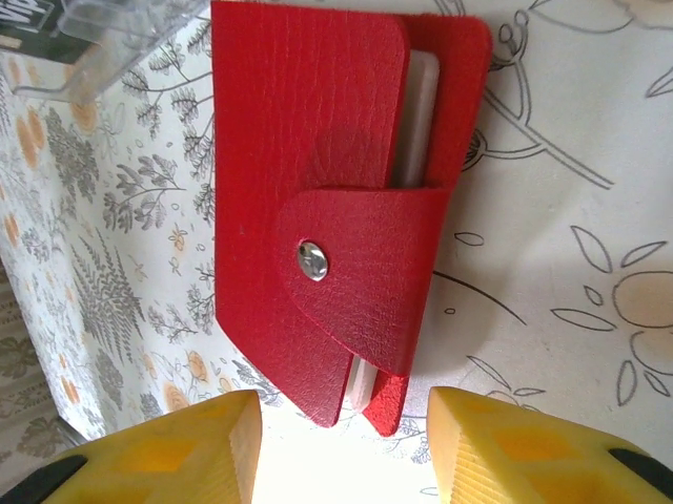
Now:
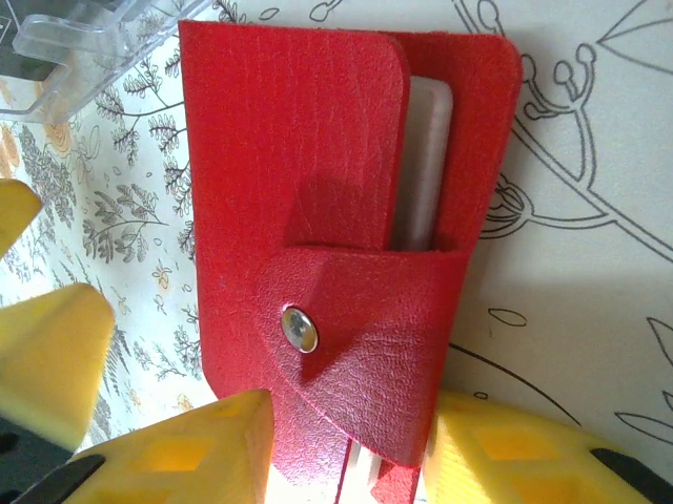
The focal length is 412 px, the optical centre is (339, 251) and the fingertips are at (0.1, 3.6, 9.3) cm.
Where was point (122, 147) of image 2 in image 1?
[145, 121]
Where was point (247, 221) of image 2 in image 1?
[267, 171]
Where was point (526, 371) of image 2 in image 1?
[483, 283]
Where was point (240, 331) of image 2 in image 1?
[256, 272]
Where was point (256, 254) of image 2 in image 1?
[274, 200]
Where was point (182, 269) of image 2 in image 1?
[197, 230]
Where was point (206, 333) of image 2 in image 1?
[223, 280]
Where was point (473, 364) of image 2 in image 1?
[443, 283]
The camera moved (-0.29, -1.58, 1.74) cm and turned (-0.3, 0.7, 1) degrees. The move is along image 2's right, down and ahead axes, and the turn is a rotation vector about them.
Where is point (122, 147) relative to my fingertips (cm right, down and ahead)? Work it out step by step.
Match in image 1: (145, 121)
Lens distortion: small
Without the rotation = (145, 121) rotated by (0.3, -0.7, -1) degrees = (136, 121)
Disparity in y = 121 - 147 = -26 px
Pixels from centre = 121 - 251 = -130 px
Depth = (focal length · move down - pixels from centre · move ahead) / disparity = (412 · (-1.58) - (-130) · 1.74) / (-26) = (-650.96 - (-226.2)) / (-26) = -424.76 / (-26) = 16.3 cm
Right of the camera = (x - centre x) · depth / focal length = (122 - 339) · 16.3 / 412 = -8.6 cm
Down from the camera = (y - centre y) · depth / focal length = (147 - 251) · 16.3 / 412 = -4.1 cm
From the fingertips = (right, down, depth) - fingertips = (-8.6, -4.1, 16.3) - (0.1, 3.6, 9.3) = (-8.7, -7.7, 7.0) cm
Would closing now pinch that exact spot? no
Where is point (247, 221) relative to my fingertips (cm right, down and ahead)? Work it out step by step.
Match in image 1: (267, 171)
Lens distortion: small
Without the rotation = (267, 171) rotated by (0.3, -0.7, -1) degrees = (260, 170)
Disparity in y = 170 - 221 = -51 px
Pixels from centre = 170 - 251 = -81 px
Depth = (focal length · move down - pixels from centre · move ahead) / disparity = (412 · (-1.58) - (-81) · 1.74) / (-51) = (-650.96 - (-140.94)) / (-51) = -510.02 / (-51) = 10.0 cm
Right of the camera = (x - centre x) · depth / focal length = (247 - 339) · 10.0 / 412 = -2.2 cm
Down from the camera = (y - centre y) · depth / focal length = (221 - 251) · 10.0 / 412 = -0.7 cm
From the fingertips = (right, down, depth) - fingertips = (-2.2, -0.7, 10.0) - (0.1, 3.6, 9.3) = (-2.3, -4.3, 0.7) cm
Would closing now pinch that exact spot? no
